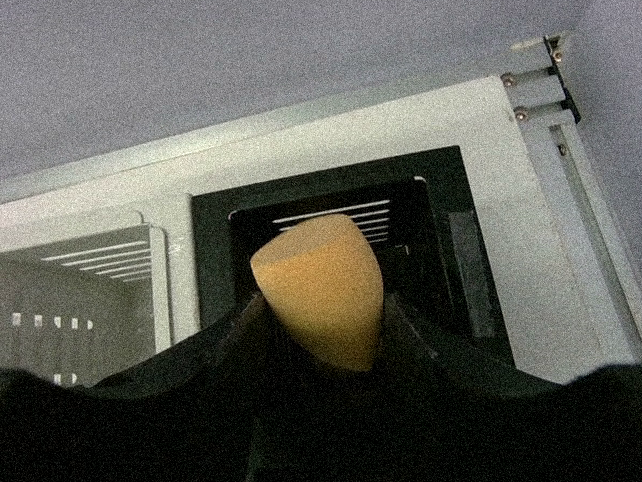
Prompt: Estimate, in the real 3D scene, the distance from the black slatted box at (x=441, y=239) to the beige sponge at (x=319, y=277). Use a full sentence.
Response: The distance from the black slatted box at (x=441, y=239) to the beige sponge at (x=319, y=277) is 5.2 centimeters.

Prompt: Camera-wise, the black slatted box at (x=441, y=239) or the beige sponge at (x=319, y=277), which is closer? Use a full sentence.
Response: In this photo, of the black slatted box at (x=441, y=239) and the beige sponge at (x=319, y=277), the one closer to the camera is the beige sponge.

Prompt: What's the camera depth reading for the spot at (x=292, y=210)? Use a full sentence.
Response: The estimated depth of the spot at (x=292, y=210) from the camera is 17.2 centimeters.

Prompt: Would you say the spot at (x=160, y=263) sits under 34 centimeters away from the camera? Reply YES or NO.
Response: YES.

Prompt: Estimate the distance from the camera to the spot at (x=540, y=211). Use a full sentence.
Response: The spot at (x=540, y=211) appears at a camera distance of 27.8 centimeters.

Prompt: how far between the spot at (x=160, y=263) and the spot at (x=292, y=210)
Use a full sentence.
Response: The straight-line distance between the spot at (x=160, y=263) and the spot at (x=292, y=210) is 5.5 centimeters.

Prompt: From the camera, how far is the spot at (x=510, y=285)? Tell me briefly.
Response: The camera depth at the spot at (x=510, y=285) is 26.8 centimeters.

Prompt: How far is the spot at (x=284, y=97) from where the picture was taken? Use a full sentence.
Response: Relative to the camera, the spot at (x=284, y=97) sits at a depth of 33.1 centimeters.

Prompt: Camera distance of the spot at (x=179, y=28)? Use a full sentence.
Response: The distance between the lens and the spot at (x=179, y=28) is 25.2 centimeters.

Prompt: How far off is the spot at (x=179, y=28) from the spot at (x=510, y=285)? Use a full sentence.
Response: The vector from the spot at (x=510, y=285) to the spot at (x=179, y=28) has a length of 25.6 centimeters.

